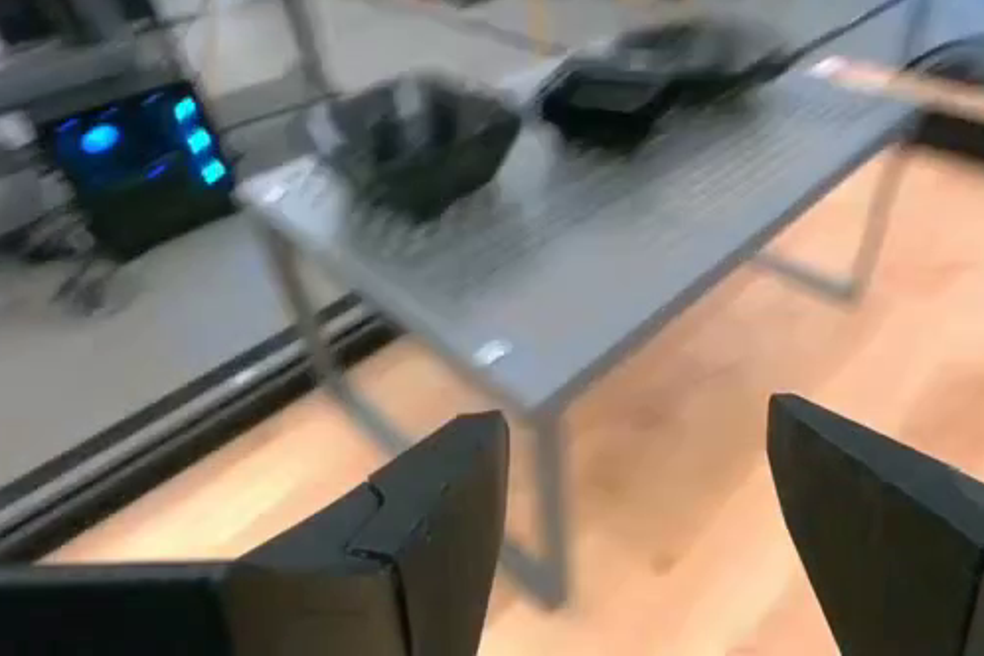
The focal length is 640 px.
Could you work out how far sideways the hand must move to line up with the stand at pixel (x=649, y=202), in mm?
The side-to-side move that centers the gripper on the stand at pixel (x=649, y=202) is 24 mm right.
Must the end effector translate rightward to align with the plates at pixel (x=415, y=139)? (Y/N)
N.
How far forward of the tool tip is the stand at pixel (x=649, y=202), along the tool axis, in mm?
The gripper's remaining advance to be level with the stand at pixel (x=649, y=202) is 191 mm.
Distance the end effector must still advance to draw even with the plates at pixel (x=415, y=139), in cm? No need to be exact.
The approach-axis offset between the TCP and the plates at pixel (x=415, y=139) is 21 cm.
